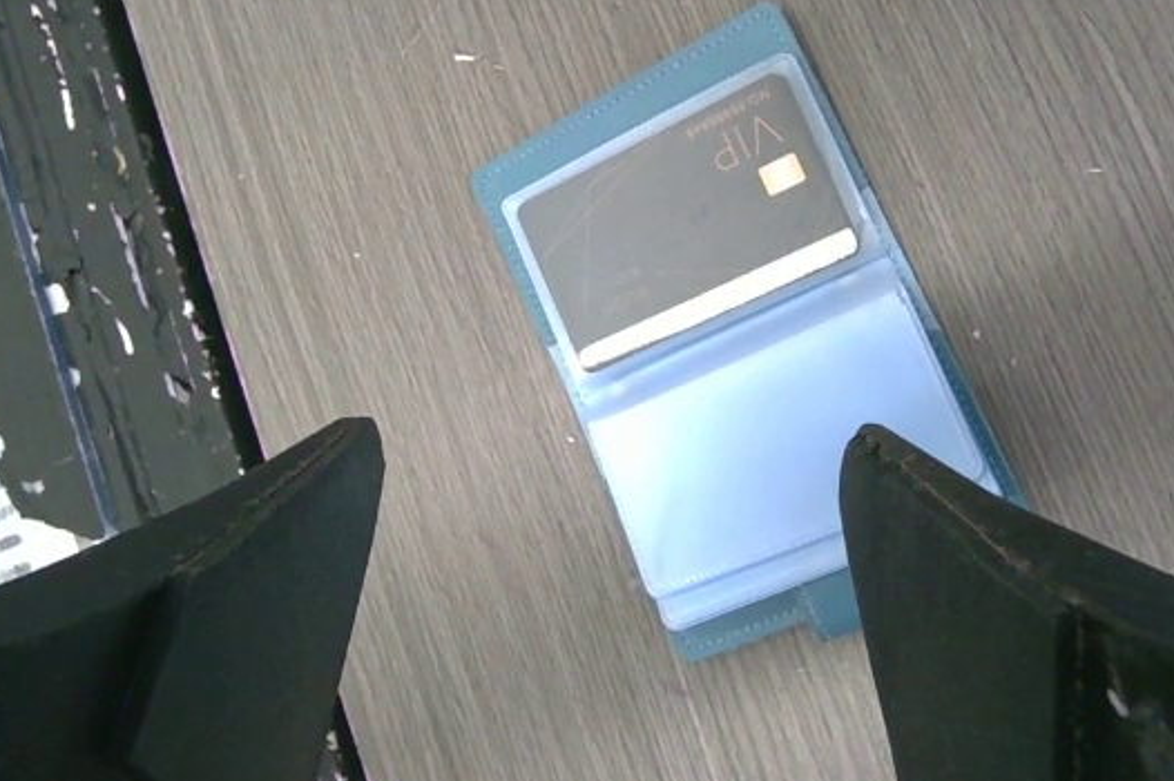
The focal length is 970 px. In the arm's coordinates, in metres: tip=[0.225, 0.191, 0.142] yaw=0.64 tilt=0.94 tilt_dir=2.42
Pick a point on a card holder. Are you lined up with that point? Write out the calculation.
Card holder: pixel (735, 324)
Going straight down, the gripper lands at: (727, 406)
Error right in the image: about 0.002 m
Error up in the image: about 0.022 m
Image right, in the arm's axes = (cos(yaw), sin(yaw)) = (cos(0.64), sin(0.64)) = (0.802, 0.597)
Image up, in the arm's axes = (-sin(yaw), cos(yaw)) = (-0.597, 0.802)
Move = error right * image right + error up * image up = 0.002 * (0.802, 0.597) + 0.022 * (-0.597, 0.802) = (-0.012, 0.019) m
Target = tip + move = (0.225, 0.191) + (-0.012, 0.019) = (0.213, 0.210) m
Distance to move = sqrt((-0.012)^2 + 0.019^2) = 0.022 m
Lined up (within 0.02 m)? 0.022 >= 0.02, so no
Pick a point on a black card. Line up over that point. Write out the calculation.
Black card: pixel (695, 219)
Going straight down, the gripper lands at: (727, 406)
Error right in the image: about -0.009 m
Error up in the image: about 0.052 m
Image right, in the arm's axes = (cos(yaw), sin(yaw)) = (cos(0.64), sin(0.64)) = (0.802, 0.597)
Image up, in the arm's axes = (-sin(yaw), cos(yaw)) = (-0.597, 0.802)
Move = error right * image right + error up * image up = -0.009 * (0.802, 0.597) + 0.052 * (-0.597, 0.802) = (-0.038, 0.036) m
Target = tip + move = (0.225, 0.191) + (-0.038, 0.036) = (0.187, 0.227) m
Distance to move = sqrt((-0.038)^2 + 0.036^2) = 0.052 m
Lined up before the move (within 0.02 m)? 0.052 >= 0.02, so no
